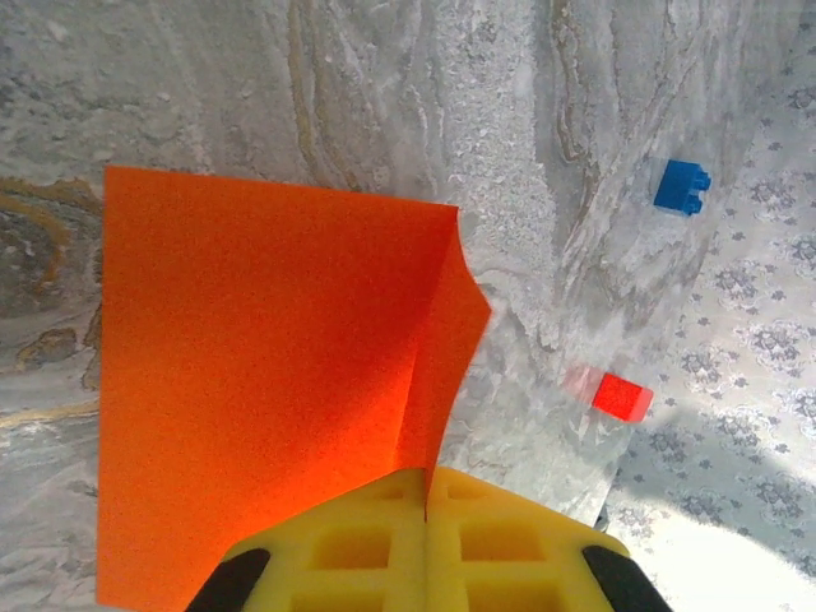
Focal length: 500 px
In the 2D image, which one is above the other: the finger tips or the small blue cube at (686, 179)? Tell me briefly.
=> The small blue cube at (686, 179) appears above the finger tips in the 2D image.
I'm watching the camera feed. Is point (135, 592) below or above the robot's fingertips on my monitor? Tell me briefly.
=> In the picture, point (135, 592) is below the robot's fingertips.
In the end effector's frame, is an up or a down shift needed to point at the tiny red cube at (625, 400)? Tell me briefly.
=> Move down.
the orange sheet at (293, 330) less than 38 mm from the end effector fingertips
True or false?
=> False
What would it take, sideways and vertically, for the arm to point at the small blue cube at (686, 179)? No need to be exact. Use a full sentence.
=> The offset is 177 mm to the right and 6 mm up.
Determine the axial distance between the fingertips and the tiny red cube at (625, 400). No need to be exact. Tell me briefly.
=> That'd be 251 mm.
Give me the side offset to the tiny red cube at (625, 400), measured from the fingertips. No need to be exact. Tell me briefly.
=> Around 160 mm to the right.
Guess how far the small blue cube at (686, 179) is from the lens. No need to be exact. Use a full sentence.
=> The camera is 330 mm from the small blue cube at (686, 179).
